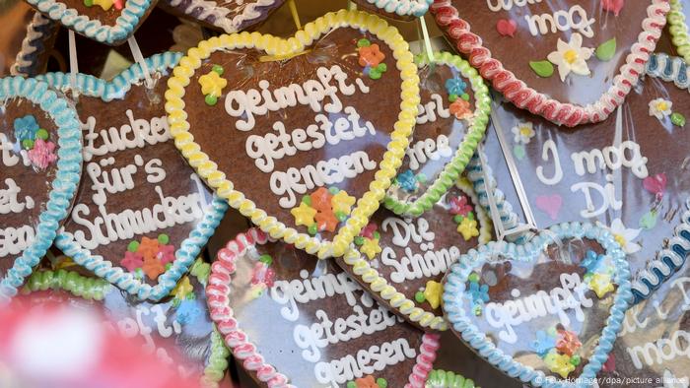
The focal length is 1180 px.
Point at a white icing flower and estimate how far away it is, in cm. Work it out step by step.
Position in the image: (571, 56)
Edge pixels: (561, 80), (582, 35)
Apparent size = √((582 − 561)² + (80 − 35)²) = 50 px
True size ≈ 4.2 cm
Depth = focal length × true size ÷ apparent size = 1180 × 4.2 ÷ 50 = 99.1 cm
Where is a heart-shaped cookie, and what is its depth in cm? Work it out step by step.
Position in the image: (300, 124)
Edge pixels: (173, 132), (416, 114)
Apparent size = √((416 − 173)² + (132 − 114)²) = 244 px
True size ≈ 19.1 cm
Depth = focal length × true size ÷ apparent size = 1180 × 19.1 ÷ 244 = 92.4 cm
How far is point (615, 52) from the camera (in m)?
1.012
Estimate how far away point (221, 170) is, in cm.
91.3
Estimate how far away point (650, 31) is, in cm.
102.0
